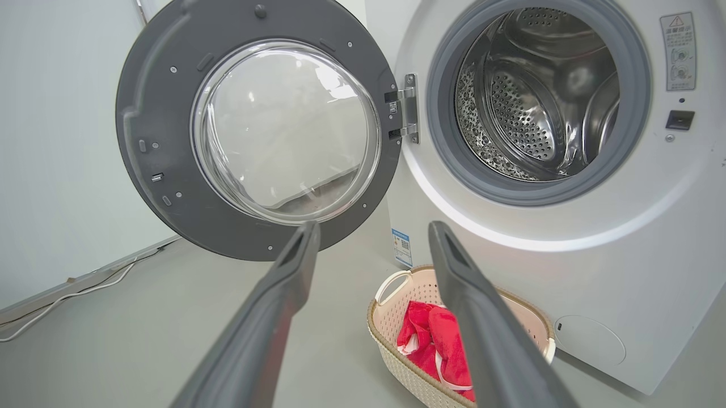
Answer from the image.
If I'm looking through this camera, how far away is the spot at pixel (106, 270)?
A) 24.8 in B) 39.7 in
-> B
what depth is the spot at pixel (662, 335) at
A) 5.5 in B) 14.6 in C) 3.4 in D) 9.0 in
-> B
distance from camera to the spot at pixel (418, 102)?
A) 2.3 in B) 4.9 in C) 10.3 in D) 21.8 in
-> D
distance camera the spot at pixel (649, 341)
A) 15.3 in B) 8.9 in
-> A
